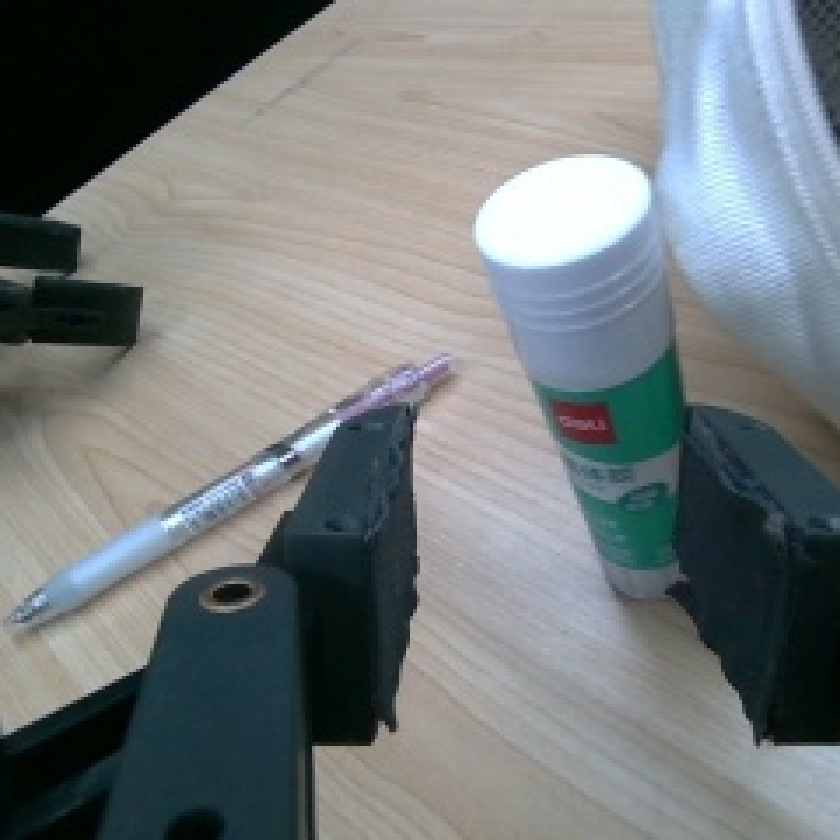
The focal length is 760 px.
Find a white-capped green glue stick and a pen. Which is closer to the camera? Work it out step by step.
White-capped green glue stick: pixel (593, 369), depth ≈ 11.4 cm
Pen: pixel (232, 488), depth ≈ 22.0 cm
Compare the depths: 11.4 < 22.0
Closer: white-capped green glue stick
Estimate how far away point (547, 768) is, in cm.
15.2
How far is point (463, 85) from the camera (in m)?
0.364
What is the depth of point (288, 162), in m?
0.369
